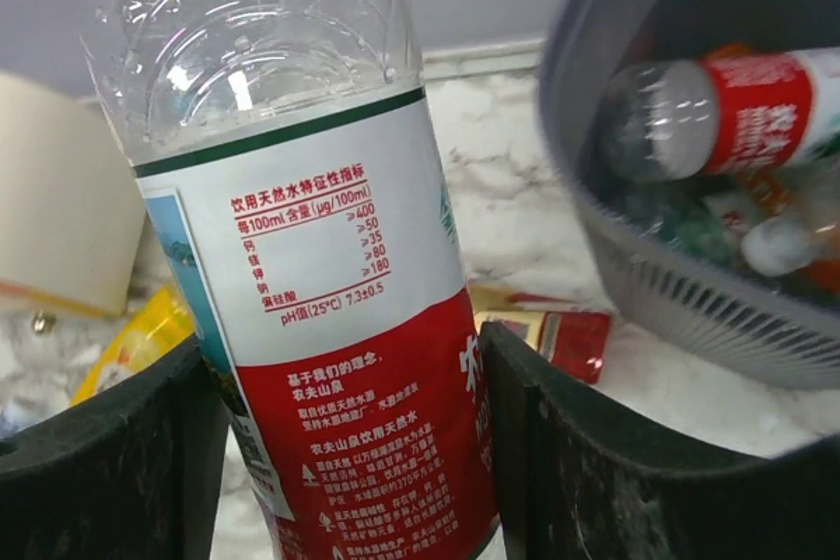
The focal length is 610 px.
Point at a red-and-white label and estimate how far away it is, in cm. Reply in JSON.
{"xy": [340, 338], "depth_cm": 10.3}
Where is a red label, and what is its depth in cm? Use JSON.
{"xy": [755, 105], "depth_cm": 30.1}
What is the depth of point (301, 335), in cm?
10.2
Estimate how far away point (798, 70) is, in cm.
30.5
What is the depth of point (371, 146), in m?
0.101
